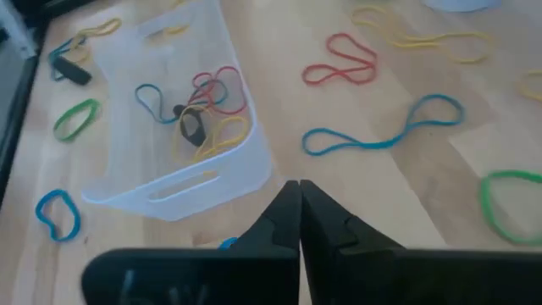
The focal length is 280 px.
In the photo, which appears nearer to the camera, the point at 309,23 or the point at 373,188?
the point at 373,188

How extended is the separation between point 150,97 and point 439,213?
335 mm

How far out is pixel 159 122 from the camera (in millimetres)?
322

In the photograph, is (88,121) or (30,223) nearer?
(30,223)

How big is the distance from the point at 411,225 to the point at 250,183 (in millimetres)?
132

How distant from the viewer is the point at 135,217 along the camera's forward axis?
0.269m

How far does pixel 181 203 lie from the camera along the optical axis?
0.746 ft

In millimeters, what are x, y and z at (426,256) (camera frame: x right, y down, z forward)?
(20, 13, 35)

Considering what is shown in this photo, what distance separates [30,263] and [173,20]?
36.2 cm

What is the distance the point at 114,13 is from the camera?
1.605ft

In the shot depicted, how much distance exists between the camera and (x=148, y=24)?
17.37 inches

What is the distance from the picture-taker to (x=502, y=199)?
7.78 inches

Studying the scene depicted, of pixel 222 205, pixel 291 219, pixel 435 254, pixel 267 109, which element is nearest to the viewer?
pixel 435 254

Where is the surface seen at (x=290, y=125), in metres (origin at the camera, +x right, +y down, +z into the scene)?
(0.020, -0.026, 0.276)

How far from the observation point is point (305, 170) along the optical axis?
9.78 inches

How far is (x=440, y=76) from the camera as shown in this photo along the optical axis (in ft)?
0.854

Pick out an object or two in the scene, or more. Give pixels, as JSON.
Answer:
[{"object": "red band", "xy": [344, 74]}]

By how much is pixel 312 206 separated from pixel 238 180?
14.9 centimetres
